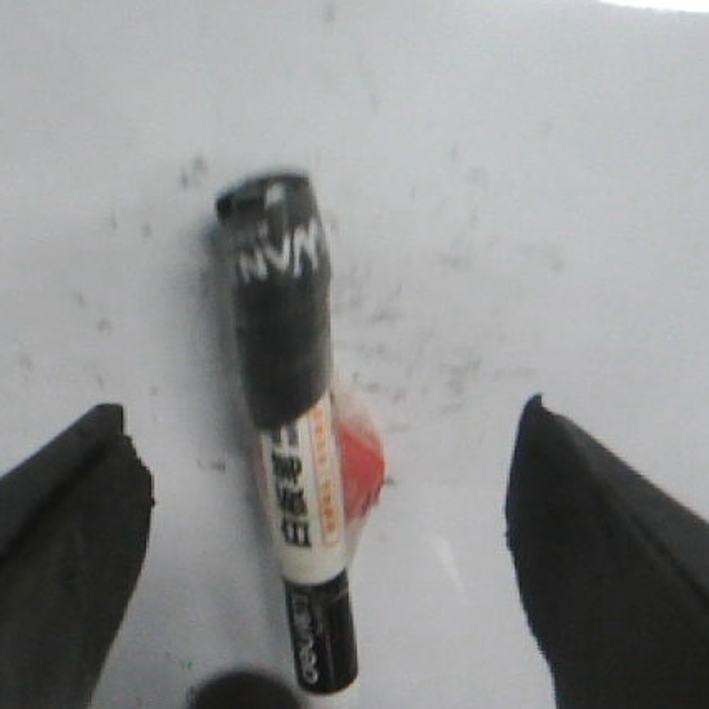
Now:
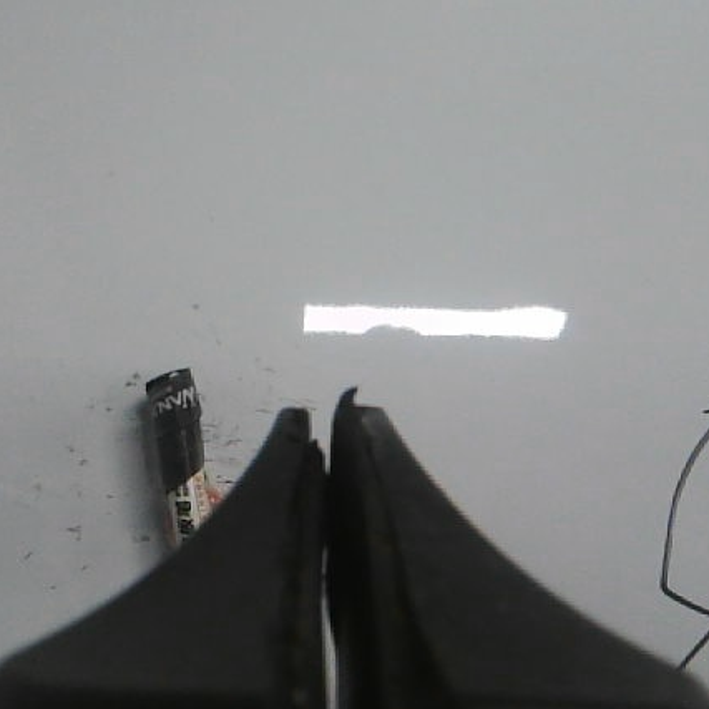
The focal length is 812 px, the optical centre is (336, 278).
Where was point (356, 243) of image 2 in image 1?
out of view
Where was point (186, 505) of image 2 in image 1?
[293, 463]
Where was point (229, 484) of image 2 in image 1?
[377, 394]
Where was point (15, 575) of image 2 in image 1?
out of view
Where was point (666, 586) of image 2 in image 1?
out of view
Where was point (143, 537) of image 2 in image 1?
[215, 463]
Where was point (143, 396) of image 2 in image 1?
[212, 215]
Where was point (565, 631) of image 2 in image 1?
on the gripper
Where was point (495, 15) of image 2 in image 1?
out of view
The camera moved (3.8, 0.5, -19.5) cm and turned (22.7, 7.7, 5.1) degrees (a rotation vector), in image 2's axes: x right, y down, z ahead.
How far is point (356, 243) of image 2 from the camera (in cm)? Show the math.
In image 1: out of view, so can't triangulate
Depth by eye ≈ 36.9 cm
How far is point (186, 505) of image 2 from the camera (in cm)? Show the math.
In image 1: (293, 463)
Lens distortion: small
Corrected for the turn = (293, 463) rotated by (-22.7, -7.7, -5.1) degrees = (198, 875)
Shift in y = 875 - 505 = 370 px
Pixels from centre = 875 - 278 = 597 px
Depth = (focal length × move down - pixels from centre × move ahead) / shift = (812 × 0.5 - 597 × (-19.5)) / 370 = (406 - (-11641.5)) / 370 = 12047.5 / 370 = 32.6 cm
